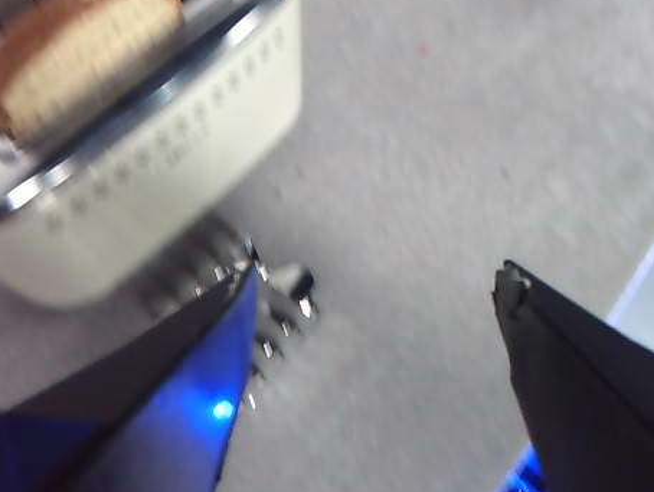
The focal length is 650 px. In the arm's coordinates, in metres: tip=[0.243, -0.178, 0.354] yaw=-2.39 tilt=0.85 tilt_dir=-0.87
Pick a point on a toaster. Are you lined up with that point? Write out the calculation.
Toaster: pixel (110, 94)
Where the gripper would land, going straight down: (351, 437)
Error right in the picture ≈ -0.126 m
Error up in the picture ≈ 0.145 m
Picture right, in the arm's axes = (cos(yaw), sin(yaw)) = (cos(-2.39), sin(-2.39)) = (-0.731, -0.683)
Picture up, in the arm's axes = (-sin(yaw), cos(yaw)) = (0.683, -0.731)
Move = error right · picture right + error up · picture up = -0.126 · (-0.731, -0.683) + 0.145 · (0.683, -0.731) = (0.191, -0.020) m
Goal = tip + move = (0.243, -0.178) + (0.191, -0.020) = (0.434, -0.198) m
Length of the move = √(0.191² + (-0.020)²) = 0.192 m
Lined up (within 0.02 m)? 0.192 ≥ 0.02, so no
